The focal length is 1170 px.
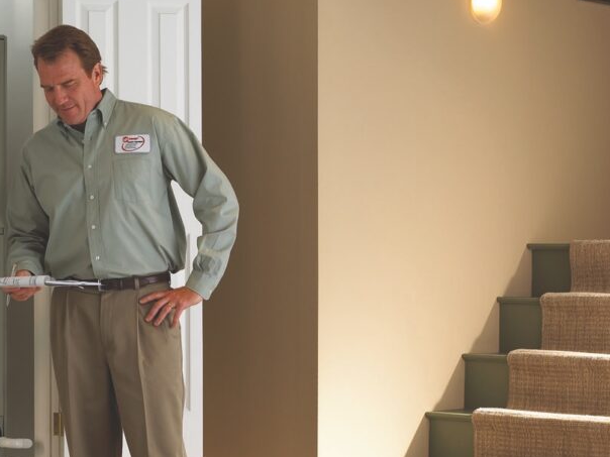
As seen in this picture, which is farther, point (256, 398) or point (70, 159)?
point (256, 398)

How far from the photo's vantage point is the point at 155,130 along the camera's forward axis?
3402 mm

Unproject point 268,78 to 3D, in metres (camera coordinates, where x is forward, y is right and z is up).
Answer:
(4.40, -0.14, 0.57)

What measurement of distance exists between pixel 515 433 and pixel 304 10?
1.76 meters

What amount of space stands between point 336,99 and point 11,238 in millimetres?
1372

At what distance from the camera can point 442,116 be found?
480cm

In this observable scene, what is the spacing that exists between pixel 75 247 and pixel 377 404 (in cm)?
160

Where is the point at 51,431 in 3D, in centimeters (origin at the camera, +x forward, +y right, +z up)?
(420, -92, -74)

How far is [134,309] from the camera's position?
10.8 feet

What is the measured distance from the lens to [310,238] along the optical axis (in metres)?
4.27

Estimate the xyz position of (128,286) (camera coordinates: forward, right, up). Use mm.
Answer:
(3297, -501, -164)

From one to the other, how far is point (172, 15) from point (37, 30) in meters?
0.50

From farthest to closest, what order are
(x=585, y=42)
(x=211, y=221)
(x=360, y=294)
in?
(x=585, y=42)
(x=360, y=294)
(x=211, y=221)

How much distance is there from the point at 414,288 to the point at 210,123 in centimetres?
104

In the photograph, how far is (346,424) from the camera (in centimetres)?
437

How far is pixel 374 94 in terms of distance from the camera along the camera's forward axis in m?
4.46

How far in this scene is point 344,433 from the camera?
4366 millimetres

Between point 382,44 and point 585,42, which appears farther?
point 585,42

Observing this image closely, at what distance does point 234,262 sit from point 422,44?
3.79ft

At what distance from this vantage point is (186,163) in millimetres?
3425

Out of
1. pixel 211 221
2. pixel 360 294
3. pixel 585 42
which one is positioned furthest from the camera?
pixel 585 42

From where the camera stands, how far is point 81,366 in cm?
333

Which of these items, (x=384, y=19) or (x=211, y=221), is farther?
(x=384, y=19)
